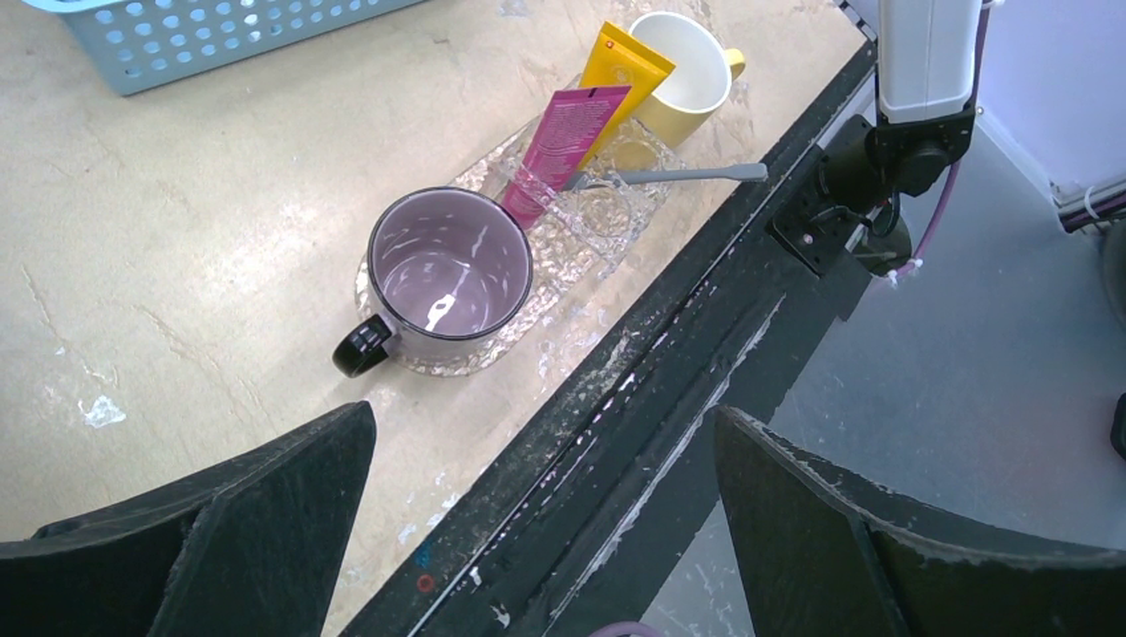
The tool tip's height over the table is 23.9 cm.
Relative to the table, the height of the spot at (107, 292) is 0.0 cm.
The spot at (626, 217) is 8.0 cm above the table.
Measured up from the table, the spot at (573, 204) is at 8.1 cm.
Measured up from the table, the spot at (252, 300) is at 0.0 cm.
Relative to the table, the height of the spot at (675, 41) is 9.0 cm.
